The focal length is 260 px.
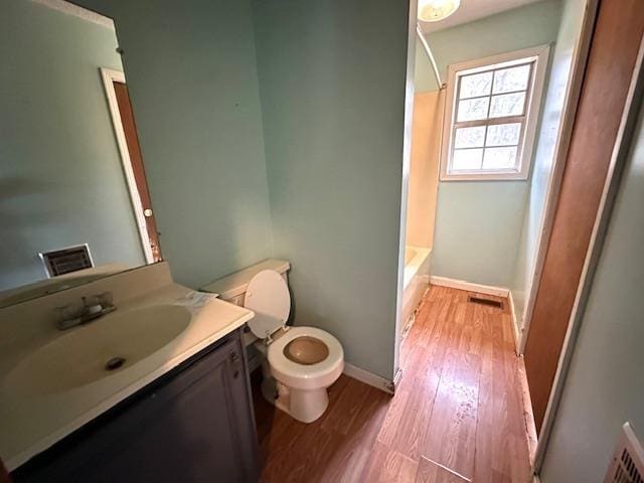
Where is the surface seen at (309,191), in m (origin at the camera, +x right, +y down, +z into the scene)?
(-0.08, -0.30, 1.56)

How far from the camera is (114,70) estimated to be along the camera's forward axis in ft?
3.31

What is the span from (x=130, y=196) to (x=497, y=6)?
9.94ft

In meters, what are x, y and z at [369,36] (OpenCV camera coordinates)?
(0.22, -0.93, 1.17)

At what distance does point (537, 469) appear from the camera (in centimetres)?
111

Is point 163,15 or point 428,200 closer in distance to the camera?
point 163,15

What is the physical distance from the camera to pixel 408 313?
2197 millimetres

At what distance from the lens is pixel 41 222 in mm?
885

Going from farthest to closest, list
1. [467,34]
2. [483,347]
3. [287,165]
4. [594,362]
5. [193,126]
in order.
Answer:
[467,34]
[483,347]
[287,165]
[193,126]
[594,362]

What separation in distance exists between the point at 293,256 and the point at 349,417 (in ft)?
3.32

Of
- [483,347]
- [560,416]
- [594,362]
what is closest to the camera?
[594,362]

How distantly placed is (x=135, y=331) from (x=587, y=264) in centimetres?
162

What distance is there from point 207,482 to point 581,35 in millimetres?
2498

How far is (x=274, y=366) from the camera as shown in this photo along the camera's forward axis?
4.40 feet

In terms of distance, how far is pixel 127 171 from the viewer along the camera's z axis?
1.08m

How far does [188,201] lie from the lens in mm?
1311

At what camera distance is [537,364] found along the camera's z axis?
1.44m

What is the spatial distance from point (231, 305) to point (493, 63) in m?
2.97

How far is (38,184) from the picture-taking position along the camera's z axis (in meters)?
0.87

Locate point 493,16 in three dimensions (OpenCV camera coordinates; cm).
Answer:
(149, -196, 224)

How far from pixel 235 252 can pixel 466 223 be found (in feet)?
7.72

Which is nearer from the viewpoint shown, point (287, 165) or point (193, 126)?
point (193, 126)

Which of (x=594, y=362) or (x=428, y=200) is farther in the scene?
(x=428, y=200)
